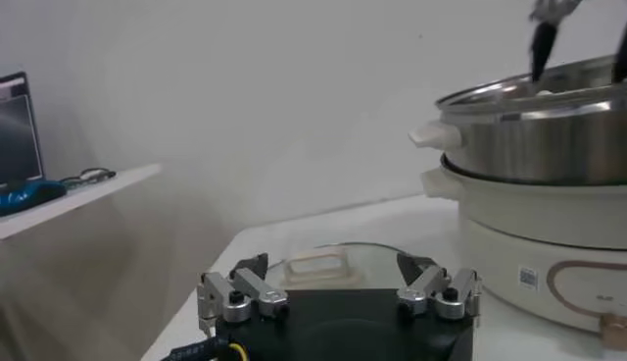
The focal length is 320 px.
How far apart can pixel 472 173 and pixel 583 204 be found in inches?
3.77

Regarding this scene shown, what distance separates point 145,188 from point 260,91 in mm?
386

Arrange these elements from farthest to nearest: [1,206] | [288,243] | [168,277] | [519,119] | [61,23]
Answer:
[168,277]
[61,23]
[288,243]
[1,206]
[519,119]

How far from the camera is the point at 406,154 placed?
70.5cm

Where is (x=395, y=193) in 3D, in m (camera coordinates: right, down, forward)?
(0.178, 0.023, 0.730)

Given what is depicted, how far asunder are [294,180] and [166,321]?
1.884 feet

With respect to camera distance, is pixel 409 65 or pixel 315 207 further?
pixel 315 207

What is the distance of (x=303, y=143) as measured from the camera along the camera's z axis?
72.5cm

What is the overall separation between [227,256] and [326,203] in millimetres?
250

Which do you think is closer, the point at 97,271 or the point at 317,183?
the point at 317,183

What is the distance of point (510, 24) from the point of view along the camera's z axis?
611 mm

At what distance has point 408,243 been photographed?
1.722 ft

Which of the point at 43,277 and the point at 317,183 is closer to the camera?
the point at 317,183

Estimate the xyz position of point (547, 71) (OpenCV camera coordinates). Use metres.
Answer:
(0.316, -0.154, 0.437)

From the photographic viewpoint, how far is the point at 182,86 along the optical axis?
0.72 metres

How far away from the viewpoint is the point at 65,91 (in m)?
0.76

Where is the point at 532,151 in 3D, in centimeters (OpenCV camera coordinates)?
(17.7, -2.6, 26.1)

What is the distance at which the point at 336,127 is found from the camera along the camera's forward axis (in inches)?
27.79

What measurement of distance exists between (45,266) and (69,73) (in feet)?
1.84

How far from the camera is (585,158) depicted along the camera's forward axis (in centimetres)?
23.8

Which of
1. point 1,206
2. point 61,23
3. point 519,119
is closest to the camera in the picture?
point 519,119

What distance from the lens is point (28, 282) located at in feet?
3.08

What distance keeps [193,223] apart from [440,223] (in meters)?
0.59
